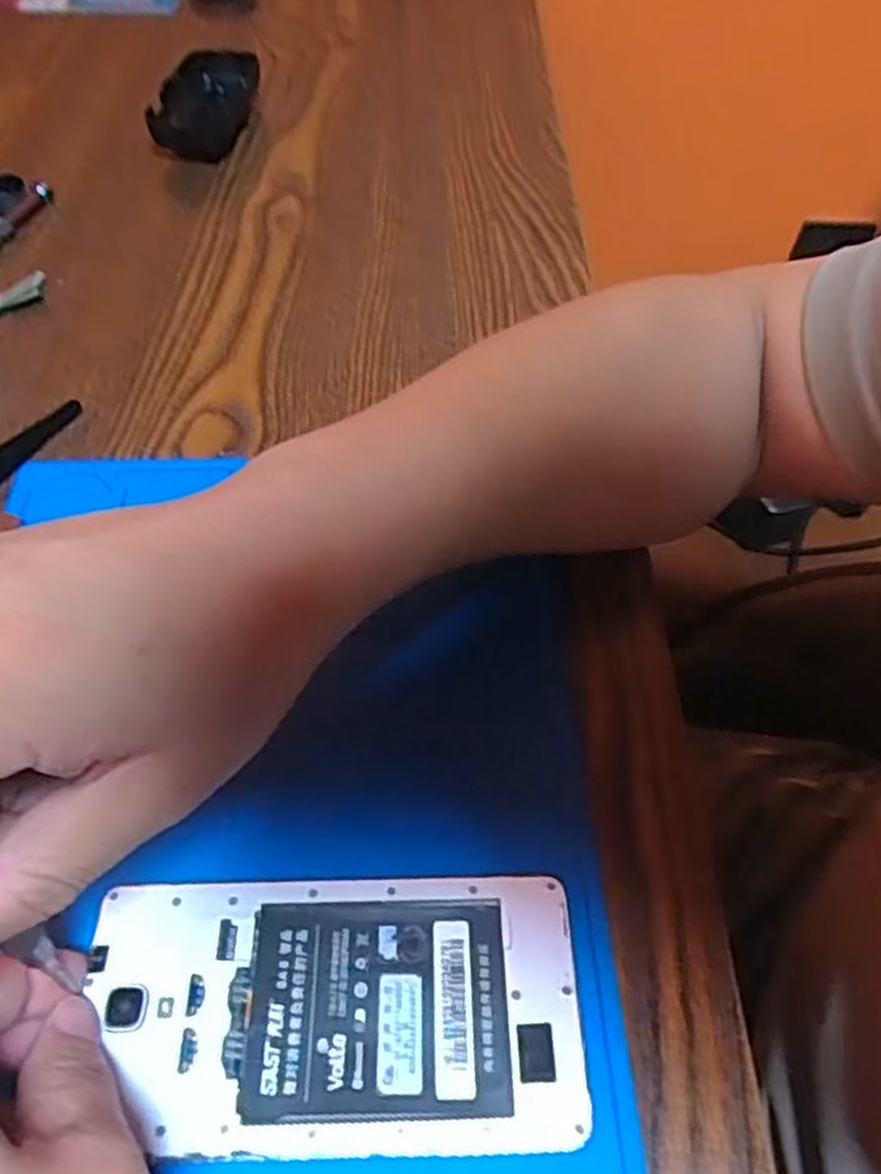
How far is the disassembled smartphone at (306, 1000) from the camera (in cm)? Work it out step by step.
Edges: (100, 1026), (579, 1013)
True size across the line of sight ≈ 13.6 cm
Apparent size = √((579 − 100)² + (1026 − 1013)²) = 479 px
Focal length ≈ 800 px
Distance from the camera = focal length × true size / apparent size = 800 × 13.6 / 479 = 22.7 cm
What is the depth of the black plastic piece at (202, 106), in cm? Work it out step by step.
Edges: (202, 49), (202, 164)
True size across the line of sight ≈ 7.7 cm
Apparent size = 164 − 49 = 115 px
Distance from the camera = focal length × true size / apparent size = 800 × 7.7 / 115 = 53.6 cm
